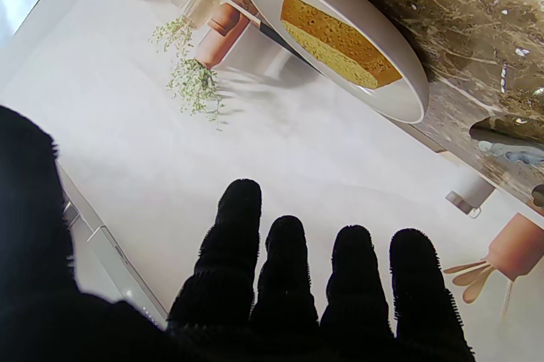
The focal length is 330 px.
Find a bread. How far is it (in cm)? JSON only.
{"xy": [330, 39], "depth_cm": 35.9}
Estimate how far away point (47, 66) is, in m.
1.012
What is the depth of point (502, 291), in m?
0.561
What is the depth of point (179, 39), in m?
0.877
